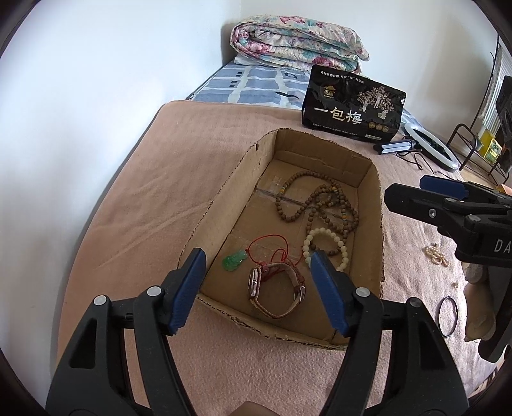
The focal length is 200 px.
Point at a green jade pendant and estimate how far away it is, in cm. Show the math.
Pixel: (234, 261)
Edge pixels: (222, 267), (247, 254)
Size in pixels = sqrt((247 - 222)**2 + (267 - 254)**2) = 28 px
Actual size ~ 3.0 cm
Depth = focal length * actual size / size in pixels = 200 * 3.0 / 28 = 21.4 cm
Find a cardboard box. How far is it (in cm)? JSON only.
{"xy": [221, 204], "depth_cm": 20.3}
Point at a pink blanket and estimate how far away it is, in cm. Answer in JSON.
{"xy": [144, 179], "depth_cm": 28.4}
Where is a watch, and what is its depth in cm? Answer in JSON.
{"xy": [275, 289], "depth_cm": 19.4}
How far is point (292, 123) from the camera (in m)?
0.425
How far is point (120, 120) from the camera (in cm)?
28.3
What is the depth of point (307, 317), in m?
0.175
